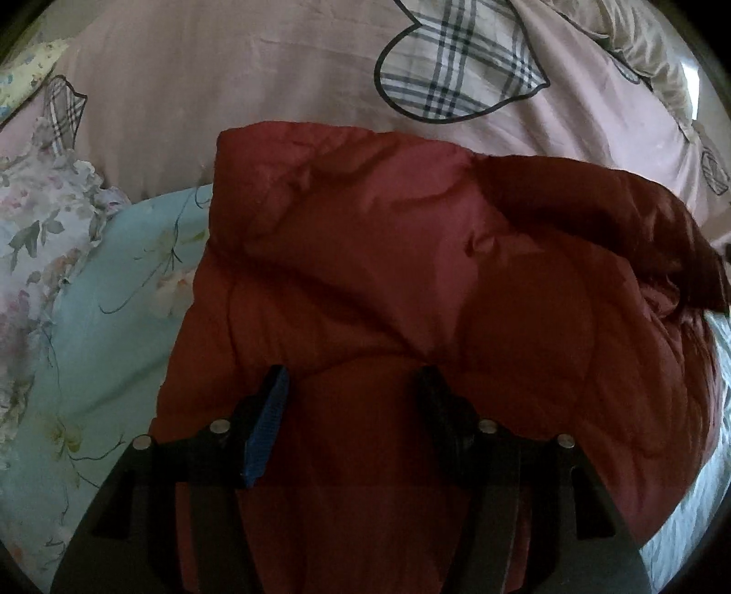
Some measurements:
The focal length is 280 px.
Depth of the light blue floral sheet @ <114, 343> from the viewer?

18.7 cm

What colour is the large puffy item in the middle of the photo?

It is a dark brownish red.

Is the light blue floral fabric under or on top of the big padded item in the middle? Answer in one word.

Under

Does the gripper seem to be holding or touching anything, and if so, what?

The gripper's fingers appear to be touching or pressing into the puffy fabric in front of them, though it isn't clear whether they are gripping it.

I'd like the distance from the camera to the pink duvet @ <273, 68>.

18.9 cm

